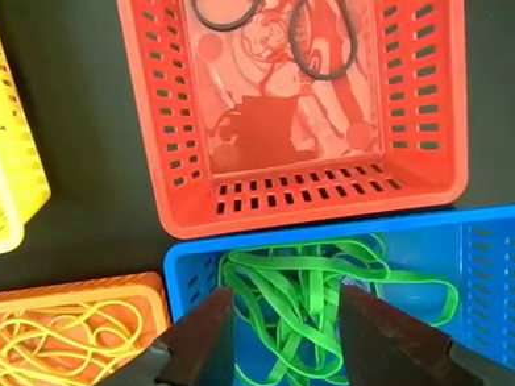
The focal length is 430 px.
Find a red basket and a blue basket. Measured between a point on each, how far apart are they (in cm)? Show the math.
Red basket: pixel (283, 149), depth ~ 20.6 cm
Blue basket: pixel (497, 249), depth ~ 19.3 cm
Difference in the image plane ~ 10.7 cm
Depth difference = 20.6 - 19.3 = 1.3 cm
Straight-line distance = sqrt(difference in the image plane**2 + depth difference**2) = sqrt(10.7**2 + 1.3**2) = 10.8 cm
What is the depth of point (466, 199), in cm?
21.3
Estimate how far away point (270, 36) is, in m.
0.196
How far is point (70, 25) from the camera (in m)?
0.202
